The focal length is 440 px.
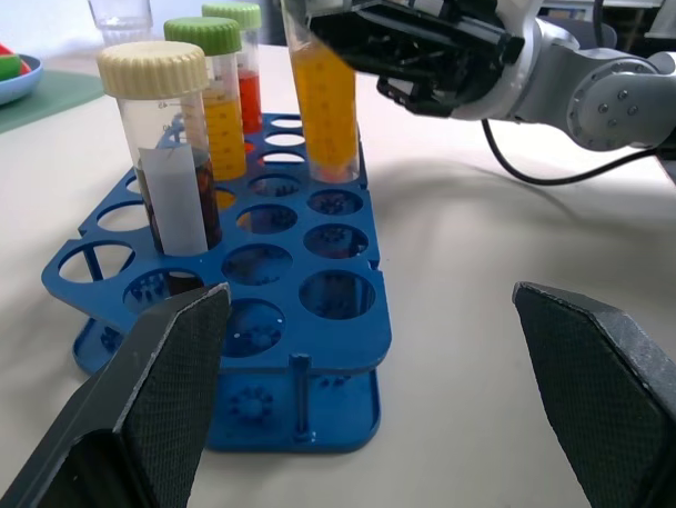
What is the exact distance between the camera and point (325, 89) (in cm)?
21.5

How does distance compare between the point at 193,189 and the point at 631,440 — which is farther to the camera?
the point at 193,189

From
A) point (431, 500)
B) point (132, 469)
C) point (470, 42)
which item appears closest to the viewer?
point (132, 469)

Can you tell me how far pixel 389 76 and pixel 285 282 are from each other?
0.378ft

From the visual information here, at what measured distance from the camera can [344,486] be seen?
154mm

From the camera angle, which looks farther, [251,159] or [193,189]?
[251,159]

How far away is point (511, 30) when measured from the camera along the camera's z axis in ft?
0.752

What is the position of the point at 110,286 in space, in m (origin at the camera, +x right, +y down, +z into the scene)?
(-0.087, 0.012, 0.165)

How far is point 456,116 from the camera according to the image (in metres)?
0.265

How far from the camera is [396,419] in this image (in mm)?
177

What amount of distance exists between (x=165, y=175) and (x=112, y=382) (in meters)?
0.113

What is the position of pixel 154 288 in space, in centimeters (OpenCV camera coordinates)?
(-7.6, 1.4, 17.8)

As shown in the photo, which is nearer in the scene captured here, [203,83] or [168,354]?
[168,354]

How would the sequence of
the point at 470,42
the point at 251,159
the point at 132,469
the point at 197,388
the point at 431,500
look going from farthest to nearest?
the point at 251,159, the point at 470,42, the point at 431,500, the point at 197,388, the point at 132,469

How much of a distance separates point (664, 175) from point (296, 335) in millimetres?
397

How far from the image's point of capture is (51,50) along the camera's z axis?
0.670m

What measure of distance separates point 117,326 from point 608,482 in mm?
143

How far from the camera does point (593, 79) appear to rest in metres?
0.260

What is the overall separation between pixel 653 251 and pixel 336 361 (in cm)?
25.4

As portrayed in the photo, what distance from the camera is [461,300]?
0.781 feet

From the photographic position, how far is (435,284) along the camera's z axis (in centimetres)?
25.0

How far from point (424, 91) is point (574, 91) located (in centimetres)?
10.4

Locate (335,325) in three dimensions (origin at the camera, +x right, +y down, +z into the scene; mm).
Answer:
(-1, 24, 149)
